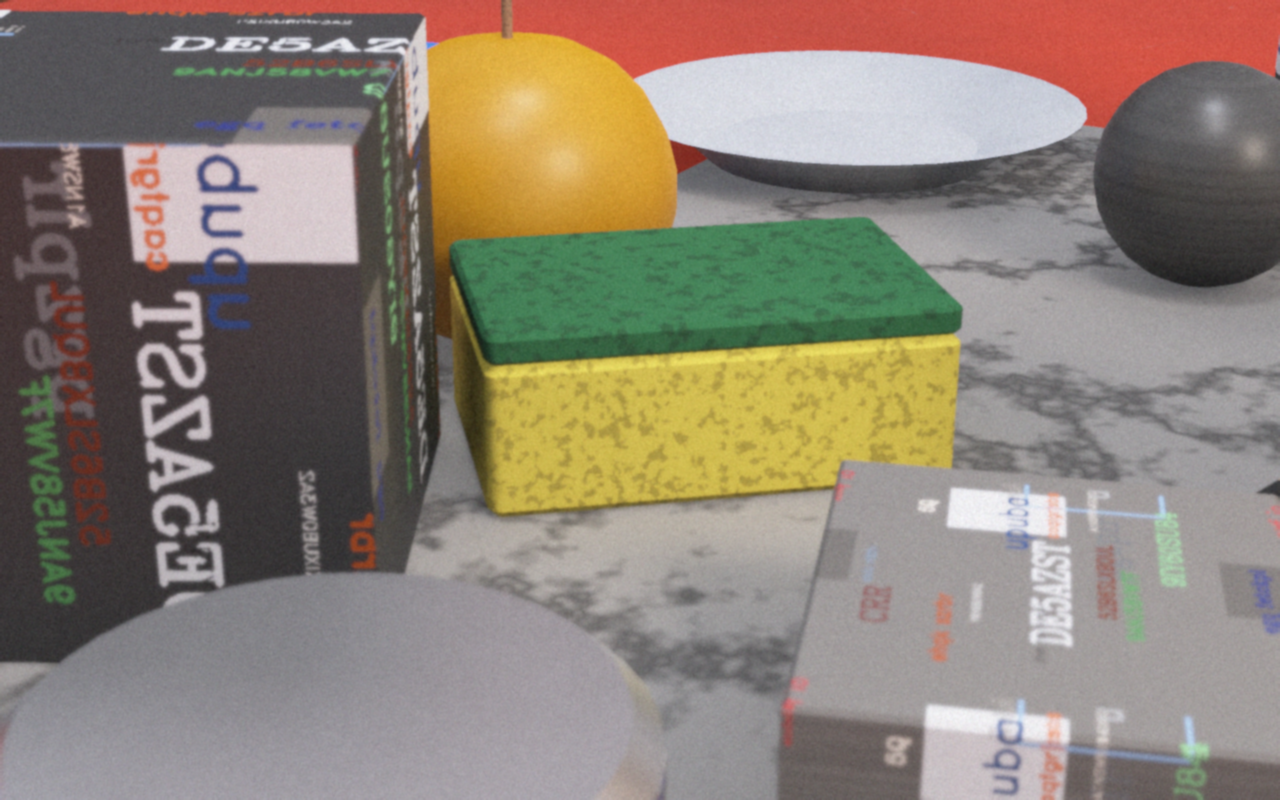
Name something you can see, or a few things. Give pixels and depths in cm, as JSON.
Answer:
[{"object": "sponge", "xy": [696, 362], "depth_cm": 37.0}]

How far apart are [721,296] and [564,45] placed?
0.091m

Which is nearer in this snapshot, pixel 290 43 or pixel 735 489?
pixel 290 43

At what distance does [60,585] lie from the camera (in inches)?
12.53

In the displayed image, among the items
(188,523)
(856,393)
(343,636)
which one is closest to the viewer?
(343,636)

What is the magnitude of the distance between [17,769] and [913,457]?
0.203 m

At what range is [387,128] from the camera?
32.6 centimetres

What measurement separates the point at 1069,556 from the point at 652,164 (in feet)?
0.557

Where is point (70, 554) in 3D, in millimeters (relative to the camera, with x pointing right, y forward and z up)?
(-92, 316, -25)

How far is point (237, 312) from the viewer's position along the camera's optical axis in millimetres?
300

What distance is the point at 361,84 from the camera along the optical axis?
1.058ft

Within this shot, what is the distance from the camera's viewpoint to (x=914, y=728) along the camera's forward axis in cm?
25.4

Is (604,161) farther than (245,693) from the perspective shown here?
Yes

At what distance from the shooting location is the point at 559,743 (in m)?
0.238

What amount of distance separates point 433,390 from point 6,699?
0.114 m

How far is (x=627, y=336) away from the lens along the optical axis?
365 millimetres

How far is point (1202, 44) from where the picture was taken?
2.546ft

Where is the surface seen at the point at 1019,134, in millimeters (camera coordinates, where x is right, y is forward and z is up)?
(116, 602, 81)
